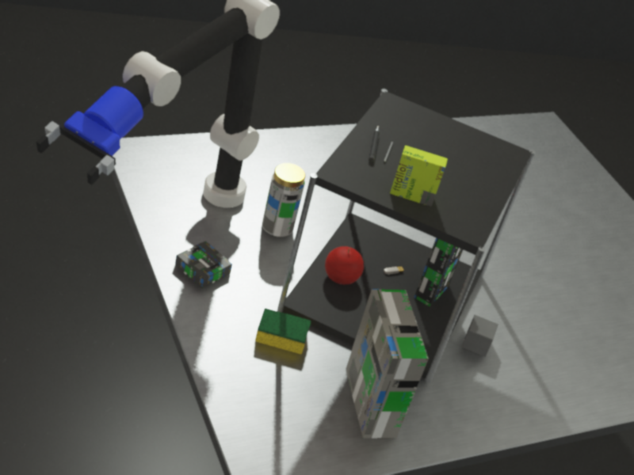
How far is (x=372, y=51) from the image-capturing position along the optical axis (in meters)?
4.326

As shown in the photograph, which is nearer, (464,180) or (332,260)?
(464,180)

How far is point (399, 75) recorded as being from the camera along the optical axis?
421.4 centimetres

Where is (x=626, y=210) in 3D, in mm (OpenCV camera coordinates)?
(744, -64, 2444)

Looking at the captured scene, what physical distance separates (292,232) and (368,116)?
1.095 ft

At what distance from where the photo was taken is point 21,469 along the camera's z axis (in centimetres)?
243.9

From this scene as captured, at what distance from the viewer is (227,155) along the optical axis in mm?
2080

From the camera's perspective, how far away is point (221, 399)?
1754mm

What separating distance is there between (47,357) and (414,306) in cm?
116.9

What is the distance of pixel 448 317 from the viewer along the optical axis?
200.4 centimetres

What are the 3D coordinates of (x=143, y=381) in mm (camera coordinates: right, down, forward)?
(-463, 384, 2718)

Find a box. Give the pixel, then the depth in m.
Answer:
[203,264], 1.961 m

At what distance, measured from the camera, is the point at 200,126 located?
11.993 ft

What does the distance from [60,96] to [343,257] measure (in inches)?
78.09

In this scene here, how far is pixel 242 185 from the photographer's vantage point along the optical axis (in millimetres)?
2159

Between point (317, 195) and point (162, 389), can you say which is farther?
point (162, 389)

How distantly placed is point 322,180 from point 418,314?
0.404 meters

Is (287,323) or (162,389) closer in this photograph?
(287,323)
